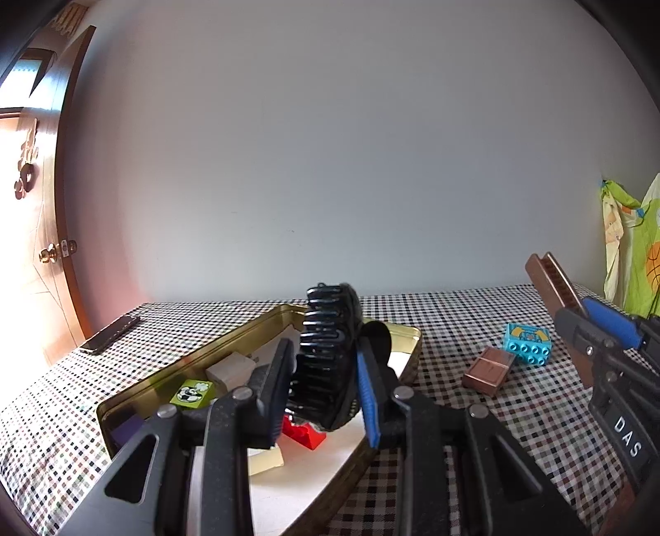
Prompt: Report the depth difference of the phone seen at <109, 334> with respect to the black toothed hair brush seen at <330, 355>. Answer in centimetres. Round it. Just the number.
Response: 26

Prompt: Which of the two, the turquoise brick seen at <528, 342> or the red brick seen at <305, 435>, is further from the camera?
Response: turquoise brick

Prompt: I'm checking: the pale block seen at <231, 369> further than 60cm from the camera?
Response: No.

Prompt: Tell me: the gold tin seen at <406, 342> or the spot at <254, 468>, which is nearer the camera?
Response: spot at <254, 468>

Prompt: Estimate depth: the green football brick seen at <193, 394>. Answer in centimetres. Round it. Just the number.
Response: 19

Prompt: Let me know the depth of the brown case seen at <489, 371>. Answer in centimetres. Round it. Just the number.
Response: 21

